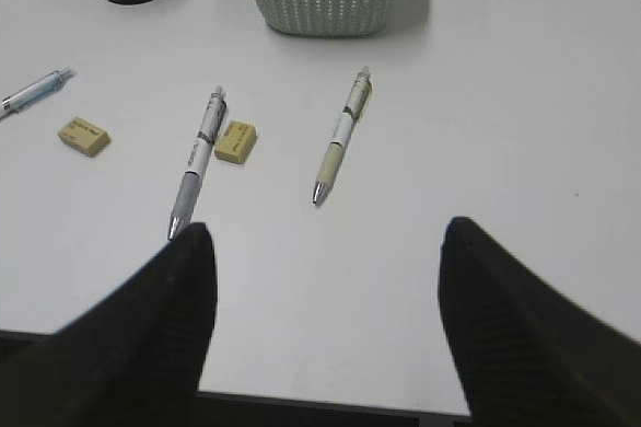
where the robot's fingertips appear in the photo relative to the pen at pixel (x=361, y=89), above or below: below
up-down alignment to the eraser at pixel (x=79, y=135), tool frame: 9cm down
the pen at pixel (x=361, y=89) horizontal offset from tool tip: 3cm to the right
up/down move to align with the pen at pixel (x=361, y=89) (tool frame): 7cm down
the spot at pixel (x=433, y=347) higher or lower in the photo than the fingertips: lower
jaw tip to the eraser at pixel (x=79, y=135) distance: 36cm
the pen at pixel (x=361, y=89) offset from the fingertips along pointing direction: 33cm
